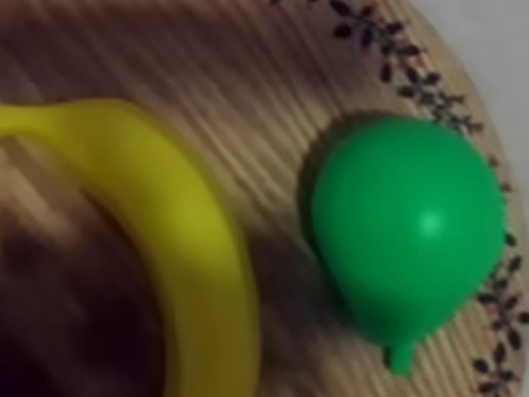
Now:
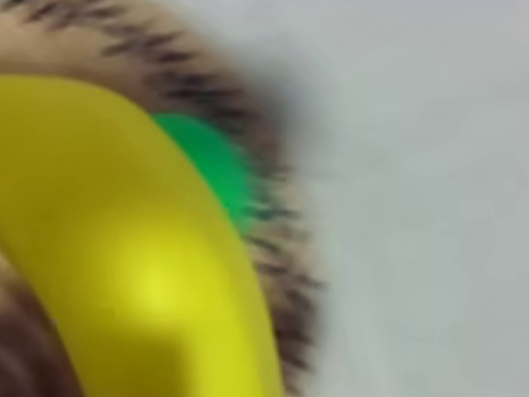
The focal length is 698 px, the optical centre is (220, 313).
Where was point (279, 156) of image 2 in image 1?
[501, 172]
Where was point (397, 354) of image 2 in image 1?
out of view
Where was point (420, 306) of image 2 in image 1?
out of view
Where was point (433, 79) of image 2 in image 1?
out of view
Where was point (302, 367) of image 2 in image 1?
out of view
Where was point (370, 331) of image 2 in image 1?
out of view
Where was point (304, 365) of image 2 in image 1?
out of view
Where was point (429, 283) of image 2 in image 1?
out of view
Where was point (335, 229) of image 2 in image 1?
out of view
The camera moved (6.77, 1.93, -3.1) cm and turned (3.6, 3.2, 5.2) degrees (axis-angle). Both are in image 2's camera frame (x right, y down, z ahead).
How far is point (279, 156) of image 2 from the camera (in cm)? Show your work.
Same point in image 1: (501, 172)
Lens distortion: too large to triangulate
Depth ≈ 29.1 cm
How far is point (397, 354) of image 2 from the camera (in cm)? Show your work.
Same point in image 1: out of view, so can't triangulate
Depth ≈ 32.4 cm
